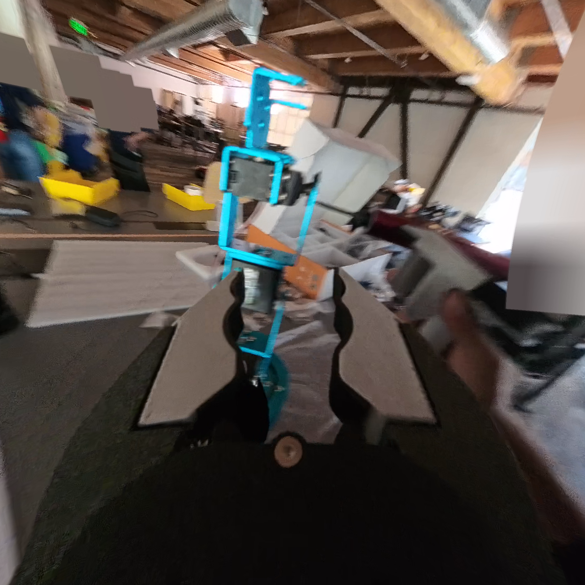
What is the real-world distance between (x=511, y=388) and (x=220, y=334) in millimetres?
250

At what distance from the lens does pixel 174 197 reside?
168.6cm

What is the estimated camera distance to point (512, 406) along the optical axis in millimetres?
1992

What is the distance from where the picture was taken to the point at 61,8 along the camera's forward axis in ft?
16.113

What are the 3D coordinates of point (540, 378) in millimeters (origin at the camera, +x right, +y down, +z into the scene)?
(1925, 672, 1909)

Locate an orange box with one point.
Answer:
(300, 269)

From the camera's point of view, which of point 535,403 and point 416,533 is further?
point 535,403

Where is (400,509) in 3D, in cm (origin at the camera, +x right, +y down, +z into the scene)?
(1.9, 3.9, 4.4)

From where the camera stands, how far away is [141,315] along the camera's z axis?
0.417 metres

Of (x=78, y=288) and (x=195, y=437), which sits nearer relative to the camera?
(x=195, y=437)

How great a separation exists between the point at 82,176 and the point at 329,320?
546.4 centimetres

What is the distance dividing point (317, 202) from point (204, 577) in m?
0.784

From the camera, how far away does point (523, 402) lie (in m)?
2.061

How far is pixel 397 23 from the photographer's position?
433.5 cm

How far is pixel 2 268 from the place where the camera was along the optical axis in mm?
431

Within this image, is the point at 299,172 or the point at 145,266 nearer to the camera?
the point at 299,172

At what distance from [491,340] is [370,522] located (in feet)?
0.667

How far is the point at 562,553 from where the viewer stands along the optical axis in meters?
0.188
